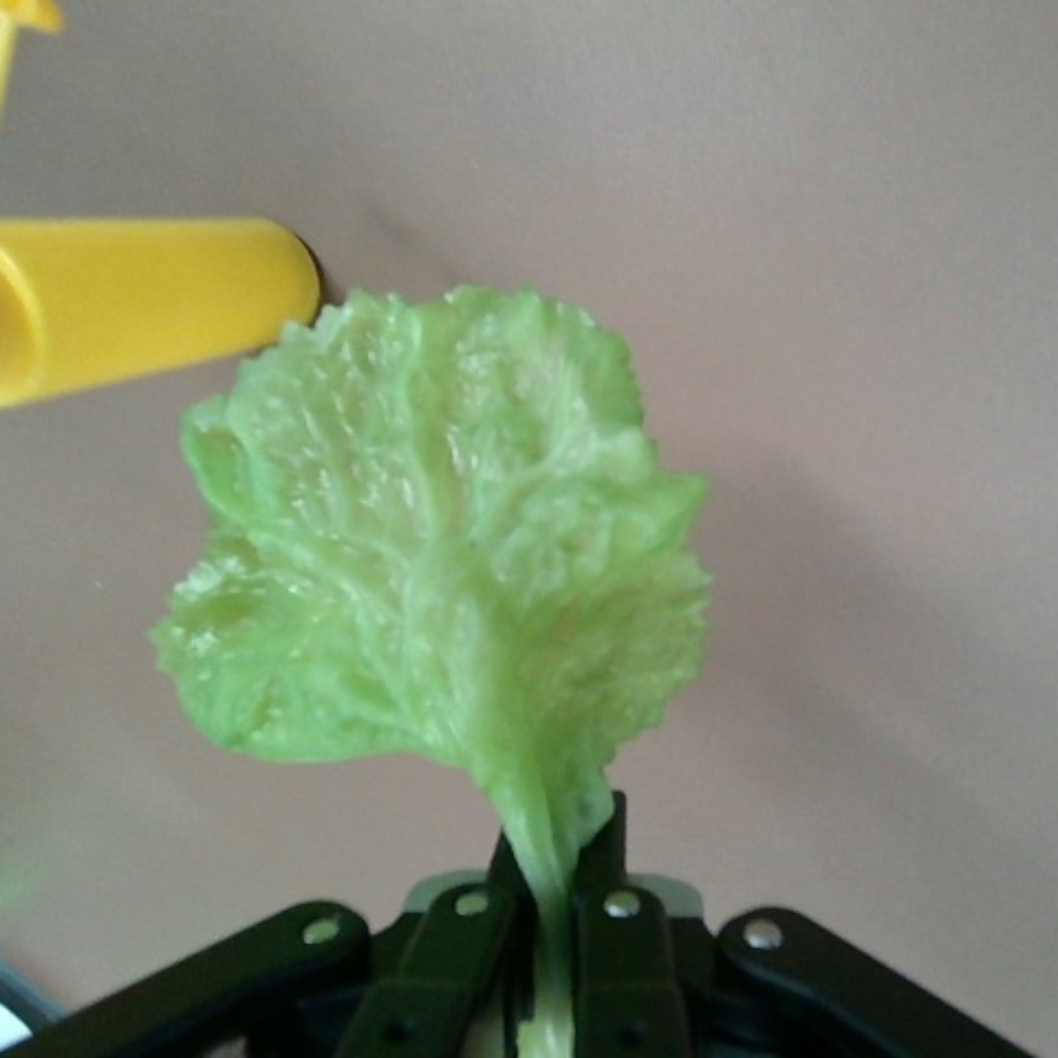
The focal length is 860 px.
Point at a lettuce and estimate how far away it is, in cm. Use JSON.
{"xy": [450, 574], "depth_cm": 14.3}
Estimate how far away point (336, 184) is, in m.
0.319
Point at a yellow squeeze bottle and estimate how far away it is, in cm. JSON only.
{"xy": [38, 309], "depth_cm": 21.3}
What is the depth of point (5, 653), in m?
0.442
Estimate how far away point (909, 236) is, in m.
0.280
